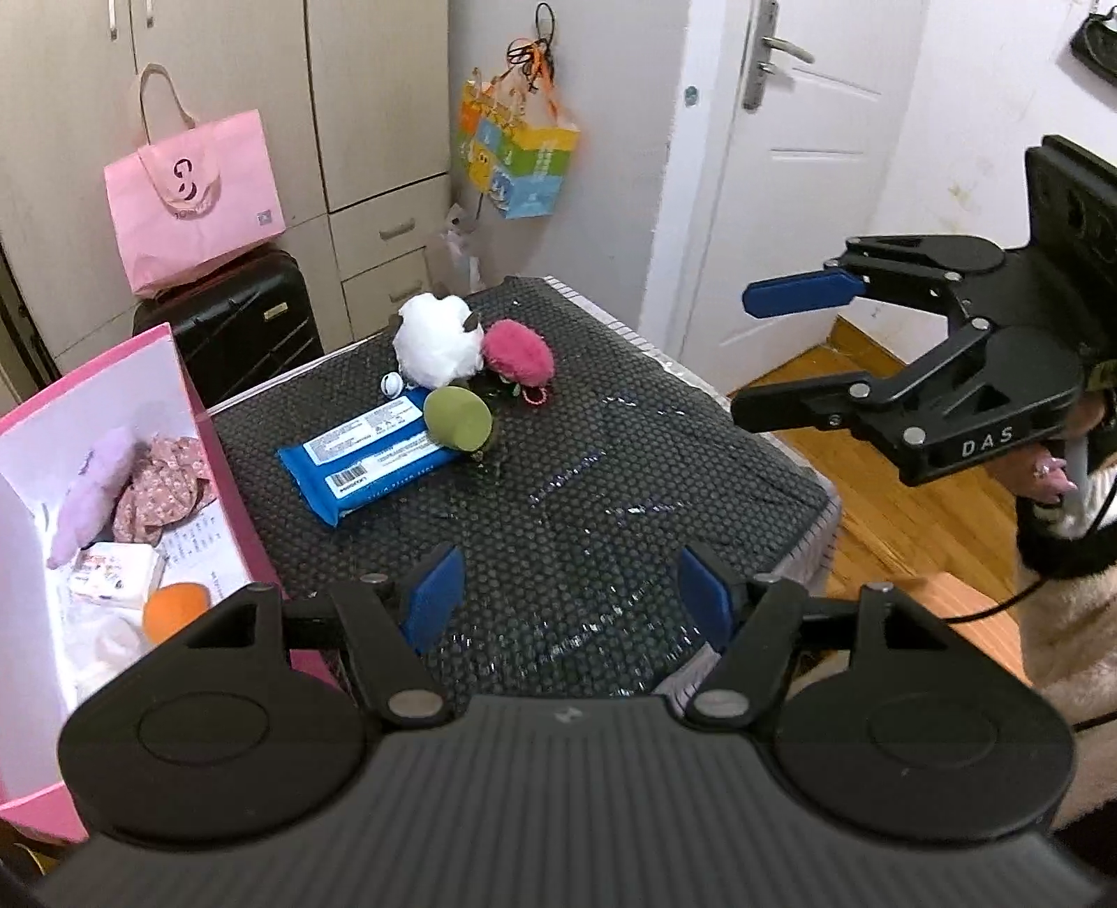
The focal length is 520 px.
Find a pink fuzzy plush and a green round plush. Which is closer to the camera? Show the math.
Pink fuzzy plush: pixel (521, 351), depth ≈ 39.8 cm
Green round plush: pixel (458, 418), depth ≈ 33.7 cm
Depths: 33.7 < 39.8
Answer: green round plush
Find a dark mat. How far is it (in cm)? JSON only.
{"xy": [594, 503], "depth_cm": 35.2}
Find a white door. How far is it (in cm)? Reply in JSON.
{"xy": [789, 161], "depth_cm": 90.6}
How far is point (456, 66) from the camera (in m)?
0.987
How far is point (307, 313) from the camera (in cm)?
87.4
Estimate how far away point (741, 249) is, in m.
1.001
